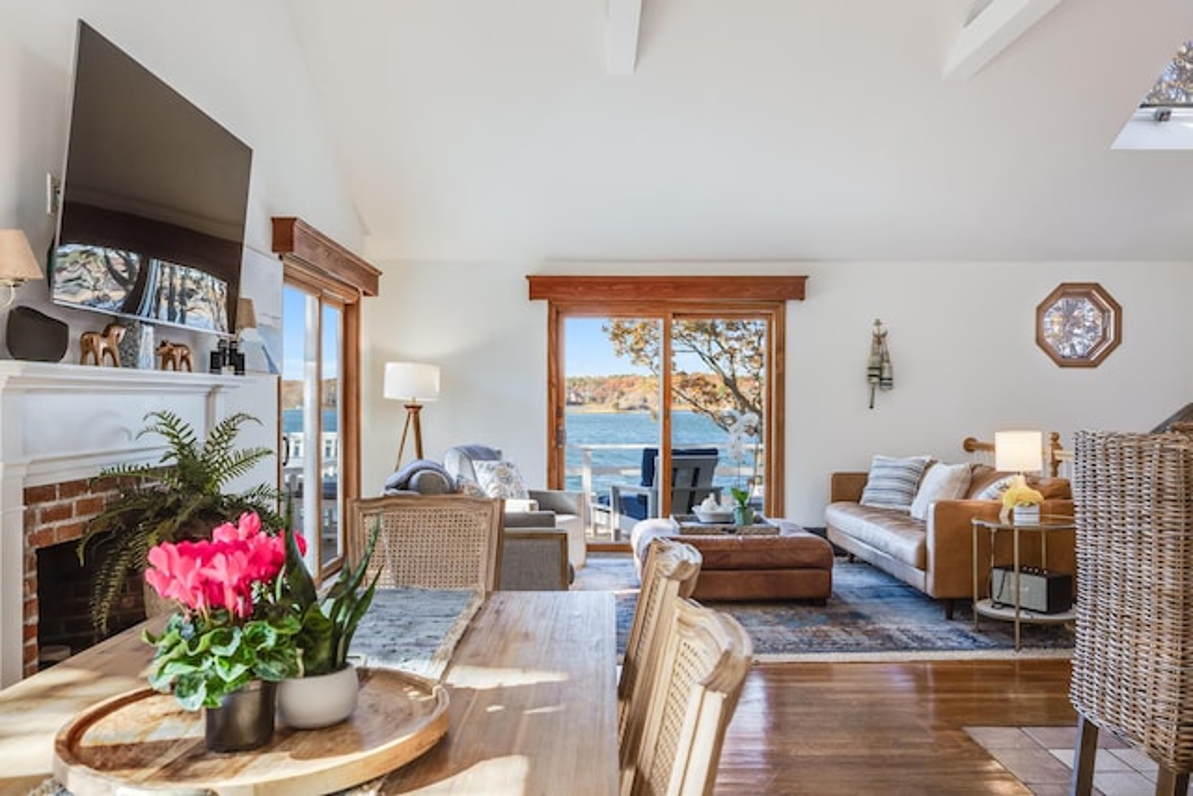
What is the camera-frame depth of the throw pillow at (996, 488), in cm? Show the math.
Edge pixels: (974, 498), (1013, 477)
Actual span across the view ≈ 27.0 cm
Apparent span = sqrt((1013 - 974)^2 + (498 - 477)^2) = 44 px
Focal length ≈ 890 px
Distance = focal length * actual span / apparent span = 890 * 27.0 / 44 = 546.1 cm
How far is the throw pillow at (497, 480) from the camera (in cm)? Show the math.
Edge pixels: (475, 480), (524, 481)
Actual span across the view ≈ 33.0 cm
Apparent span = sqrt((524 - 475)^2 + (481 - 480)^2) = 49 px
Distance = focal length * actual span / apparent span = 890 * 33.0 / 49 = 599.4 cm
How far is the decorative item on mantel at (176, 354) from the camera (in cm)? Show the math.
Edge pixels: (156, 356), (192, 356)
Actual span across the view ≈ 14.8 cm
Apparent span = 192 - 156 = 36 px
Distance = focal length * actual span / apparent span = 890 * 14.8 / 36 = 365.9 cm
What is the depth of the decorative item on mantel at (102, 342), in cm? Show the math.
Edge pixels: (79, 340), (123, 340)
Actual span across the view ≈ 15.1 cm
Apparent span = 123 - 79 = 44 px
Distance = focal length * actual span / apparent span = 890 * 15.1 / 44 = 305.4 cm
